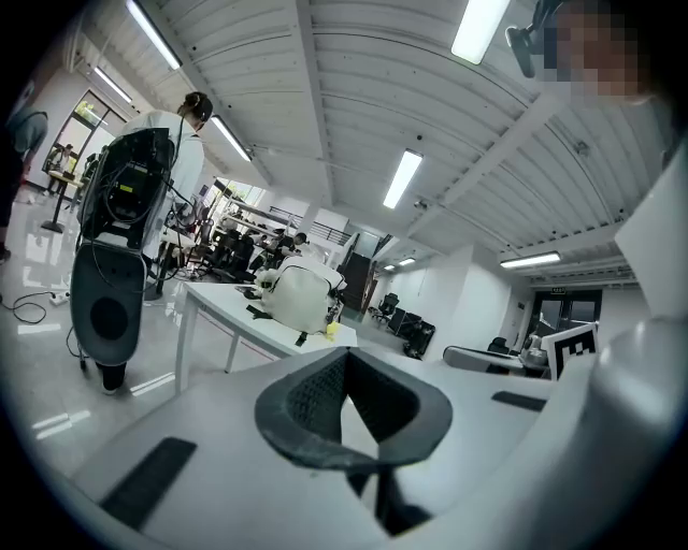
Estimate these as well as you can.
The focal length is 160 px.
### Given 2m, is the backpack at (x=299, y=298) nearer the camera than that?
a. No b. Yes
b

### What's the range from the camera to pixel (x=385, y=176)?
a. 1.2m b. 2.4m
b

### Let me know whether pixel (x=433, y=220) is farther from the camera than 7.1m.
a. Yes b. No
b

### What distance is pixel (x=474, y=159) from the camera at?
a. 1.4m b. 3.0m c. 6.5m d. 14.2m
a

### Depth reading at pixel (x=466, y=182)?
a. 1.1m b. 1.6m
b

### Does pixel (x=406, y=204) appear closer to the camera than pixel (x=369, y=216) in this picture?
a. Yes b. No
a

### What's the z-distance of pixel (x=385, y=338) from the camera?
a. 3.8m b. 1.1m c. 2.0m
a

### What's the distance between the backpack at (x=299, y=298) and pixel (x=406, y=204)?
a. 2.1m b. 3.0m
b

